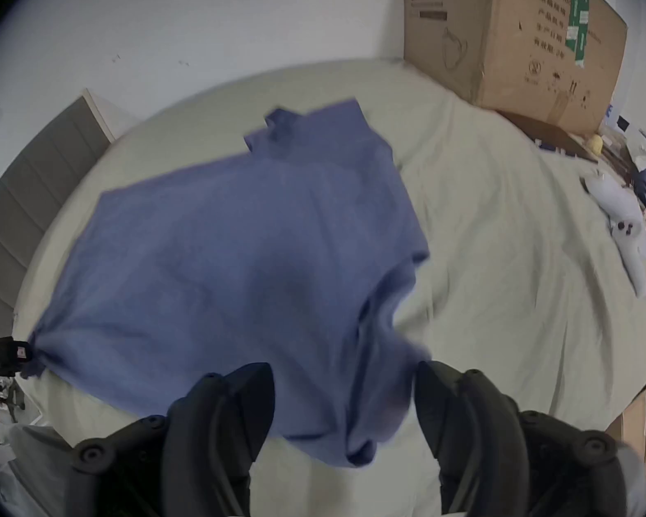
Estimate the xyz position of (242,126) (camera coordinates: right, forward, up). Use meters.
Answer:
(-0.160, 0.394, 0.255)

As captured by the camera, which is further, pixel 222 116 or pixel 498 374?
pixel 222 116

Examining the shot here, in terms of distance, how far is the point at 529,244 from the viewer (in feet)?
0.60

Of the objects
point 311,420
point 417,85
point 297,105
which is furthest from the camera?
point 417,85

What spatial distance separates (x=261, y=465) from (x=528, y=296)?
0.859 feet

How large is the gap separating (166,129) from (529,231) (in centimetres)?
84.4

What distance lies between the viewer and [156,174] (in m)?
0.36

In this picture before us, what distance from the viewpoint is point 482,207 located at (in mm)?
214

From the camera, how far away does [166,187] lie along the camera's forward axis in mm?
350

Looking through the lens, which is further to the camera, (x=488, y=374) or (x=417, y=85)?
(x=417, y=85)

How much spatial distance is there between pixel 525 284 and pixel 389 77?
0.63 meters

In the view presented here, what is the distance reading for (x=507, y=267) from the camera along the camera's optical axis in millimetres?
174

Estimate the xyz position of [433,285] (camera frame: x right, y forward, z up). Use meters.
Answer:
(0.091, 0.178, -0.022)

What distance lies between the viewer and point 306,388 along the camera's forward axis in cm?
16.4

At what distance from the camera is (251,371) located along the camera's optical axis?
4.04 inches

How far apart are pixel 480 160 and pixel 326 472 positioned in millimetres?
386

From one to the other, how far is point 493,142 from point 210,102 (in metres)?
0.76

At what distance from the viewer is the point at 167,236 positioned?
0.935 feet

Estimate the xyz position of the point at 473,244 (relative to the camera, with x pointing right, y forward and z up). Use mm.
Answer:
(143, 192, 14)

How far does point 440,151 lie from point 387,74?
1.527 ft

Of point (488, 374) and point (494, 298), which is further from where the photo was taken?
point (494, 298)

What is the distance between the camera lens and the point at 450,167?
0.25 m

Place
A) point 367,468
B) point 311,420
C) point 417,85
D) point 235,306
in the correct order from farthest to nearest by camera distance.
1. point 417,85
2. point 235,306
3. point 311,420
4. point 367,468
